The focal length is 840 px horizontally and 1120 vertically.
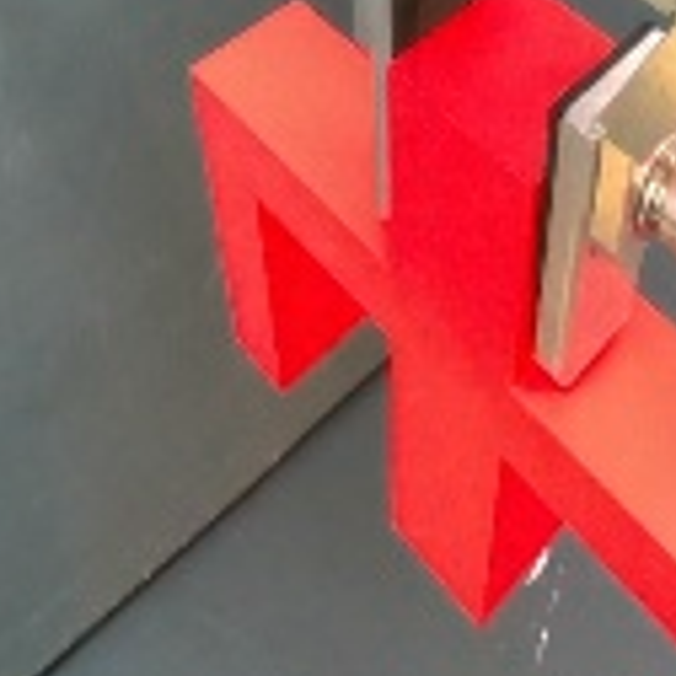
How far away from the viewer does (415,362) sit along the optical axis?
0.568 feet

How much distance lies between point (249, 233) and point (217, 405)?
0.691 feet

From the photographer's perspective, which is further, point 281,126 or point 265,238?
point 265,238

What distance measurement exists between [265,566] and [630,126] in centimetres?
32.6

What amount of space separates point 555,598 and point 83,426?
226mm

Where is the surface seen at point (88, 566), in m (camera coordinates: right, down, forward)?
(-0.112, 0.078, 0.392)

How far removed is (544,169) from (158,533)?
0.316 m

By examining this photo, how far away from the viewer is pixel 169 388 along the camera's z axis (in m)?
0.407

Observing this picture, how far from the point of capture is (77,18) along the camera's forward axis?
386 mm

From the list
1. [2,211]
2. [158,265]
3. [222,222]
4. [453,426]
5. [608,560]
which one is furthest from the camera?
[158,265]

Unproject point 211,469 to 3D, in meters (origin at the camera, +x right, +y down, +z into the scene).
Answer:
(-0.060, 0.048, 0.417)

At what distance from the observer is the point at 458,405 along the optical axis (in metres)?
0.166

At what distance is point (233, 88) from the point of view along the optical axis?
19.7 centimetres

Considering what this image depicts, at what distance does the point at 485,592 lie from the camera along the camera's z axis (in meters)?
0.194

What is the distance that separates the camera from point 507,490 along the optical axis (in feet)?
0.570

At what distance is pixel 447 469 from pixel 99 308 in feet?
0.818

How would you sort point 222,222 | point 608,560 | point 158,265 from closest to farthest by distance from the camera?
1. point 608,560
2. point 222,222
3. point 158,265

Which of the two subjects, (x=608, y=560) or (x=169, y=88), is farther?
(x=169, y=88)

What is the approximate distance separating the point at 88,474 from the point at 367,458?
0.135 metres

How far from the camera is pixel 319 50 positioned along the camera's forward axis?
20.2 cm

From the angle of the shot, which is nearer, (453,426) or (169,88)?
(453,426)

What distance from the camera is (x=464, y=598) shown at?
0.204 meters

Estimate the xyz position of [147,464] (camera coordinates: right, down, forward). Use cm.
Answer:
(-8.7, 4.5, 40.2)
